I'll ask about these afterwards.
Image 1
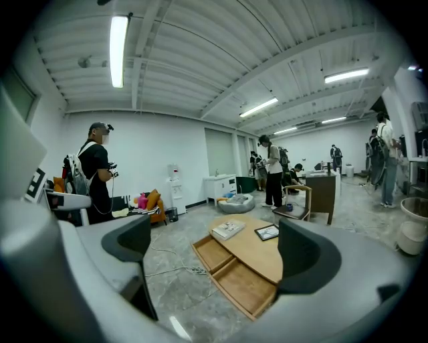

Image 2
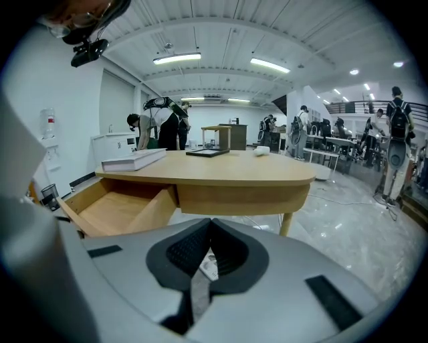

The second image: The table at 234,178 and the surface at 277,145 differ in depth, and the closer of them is the table at 234,178.
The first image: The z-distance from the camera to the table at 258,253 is 0.5 m.
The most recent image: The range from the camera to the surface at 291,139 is 2.9 m.
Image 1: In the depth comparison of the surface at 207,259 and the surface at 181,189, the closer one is the surface at 207,259.
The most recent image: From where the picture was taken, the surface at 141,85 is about 2.6 m away.
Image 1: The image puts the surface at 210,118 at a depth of 3.2 m.
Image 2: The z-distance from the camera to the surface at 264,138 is 4.1 m.
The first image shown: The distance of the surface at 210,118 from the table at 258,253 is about 3.6 m.
